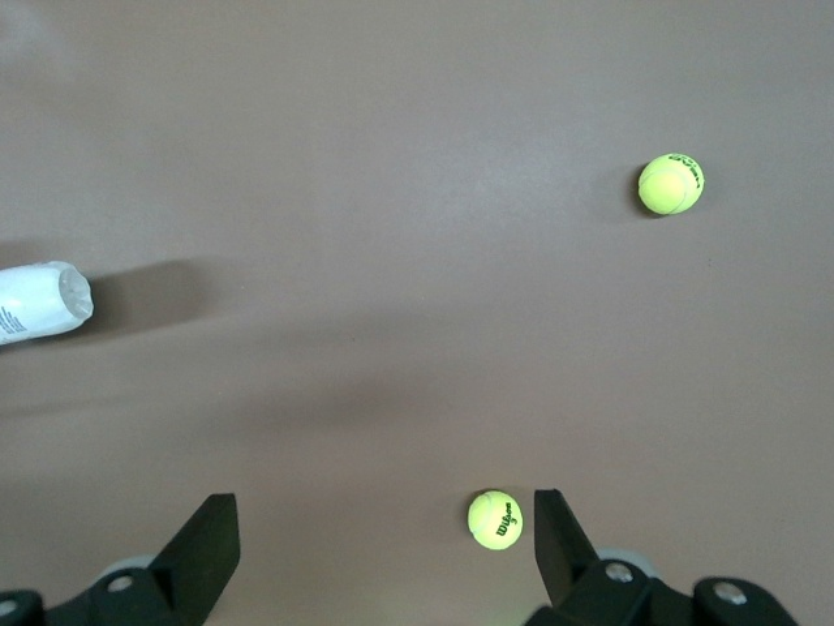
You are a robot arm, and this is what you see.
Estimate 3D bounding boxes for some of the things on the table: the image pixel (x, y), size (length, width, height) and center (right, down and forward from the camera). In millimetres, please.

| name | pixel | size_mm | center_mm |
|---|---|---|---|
| yellow tennis ball | [671, 184] | [62, 58, 62] | [279, -143, 566] |

